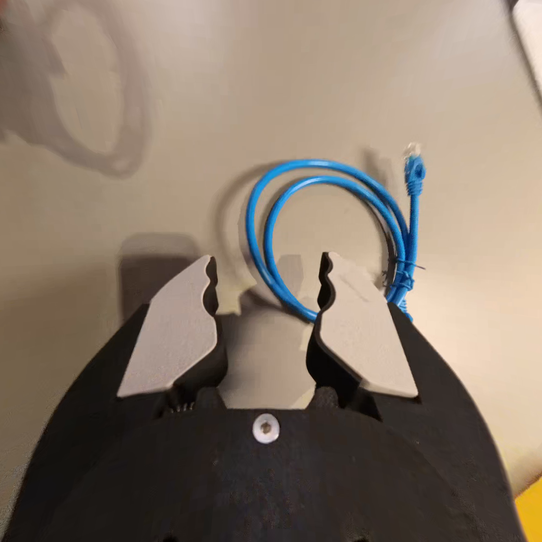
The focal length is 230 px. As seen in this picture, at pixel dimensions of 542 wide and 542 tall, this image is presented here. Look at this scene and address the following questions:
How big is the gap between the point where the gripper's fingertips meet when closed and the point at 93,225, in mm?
114

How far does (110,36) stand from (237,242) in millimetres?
171

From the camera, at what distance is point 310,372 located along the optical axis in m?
0.078

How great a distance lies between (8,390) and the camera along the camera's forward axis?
0.127m

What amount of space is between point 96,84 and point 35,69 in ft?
0.113

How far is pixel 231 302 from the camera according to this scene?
0.161 metres

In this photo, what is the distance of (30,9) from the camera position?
15.1 cm

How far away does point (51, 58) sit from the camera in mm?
150

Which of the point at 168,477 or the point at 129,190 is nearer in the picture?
the point at 168,477

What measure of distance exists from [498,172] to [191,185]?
1.027ft

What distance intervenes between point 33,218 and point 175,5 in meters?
0.191

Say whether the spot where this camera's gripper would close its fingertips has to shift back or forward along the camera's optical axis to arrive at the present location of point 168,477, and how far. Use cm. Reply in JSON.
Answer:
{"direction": "back", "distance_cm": 10.1}

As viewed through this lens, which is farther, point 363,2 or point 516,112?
point 516,112

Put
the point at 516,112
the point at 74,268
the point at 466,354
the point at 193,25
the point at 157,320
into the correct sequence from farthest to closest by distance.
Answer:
1. the point at 516,112
2. the point at 466,354
3. the point at 193,25
4. the point at 74,268
5. the point at 157,320

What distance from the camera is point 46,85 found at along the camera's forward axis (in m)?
0.148

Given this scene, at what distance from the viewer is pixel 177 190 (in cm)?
16.1

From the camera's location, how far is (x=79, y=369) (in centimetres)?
13.6

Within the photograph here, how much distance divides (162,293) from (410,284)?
0.175m

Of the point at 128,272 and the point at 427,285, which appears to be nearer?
the point at 128,272

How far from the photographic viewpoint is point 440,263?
210mm

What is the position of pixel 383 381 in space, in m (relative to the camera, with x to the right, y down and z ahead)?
(0.031, 0.031, 0.063)

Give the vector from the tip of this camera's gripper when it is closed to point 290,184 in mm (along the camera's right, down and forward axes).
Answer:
(17, -61, 38)

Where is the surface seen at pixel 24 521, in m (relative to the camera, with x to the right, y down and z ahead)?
(-0.044, 0.045, 0.041)

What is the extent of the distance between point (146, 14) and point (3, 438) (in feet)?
0.956

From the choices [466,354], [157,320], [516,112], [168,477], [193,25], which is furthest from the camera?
[516,112]

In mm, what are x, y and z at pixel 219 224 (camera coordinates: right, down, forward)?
(-38, -34, 165)

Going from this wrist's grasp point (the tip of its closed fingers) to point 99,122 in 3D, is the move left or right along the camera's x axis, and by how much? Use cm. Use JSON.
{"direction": "left", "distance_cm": 11.4}
